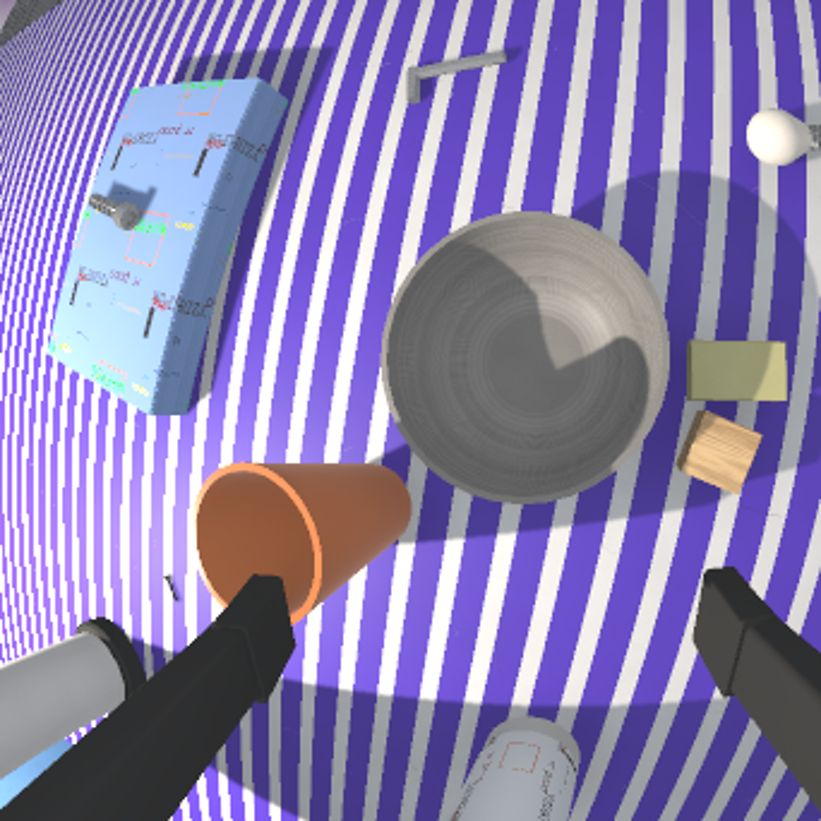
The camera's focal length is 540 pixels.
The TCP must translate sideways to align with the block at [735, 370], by 0.110 m to the right.
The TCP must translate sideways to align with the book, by 0.201 m to the left.
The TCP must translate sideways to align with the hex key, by 0.025 m to the left.
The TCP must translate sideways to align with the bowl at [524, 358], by 0.016 m to the right.
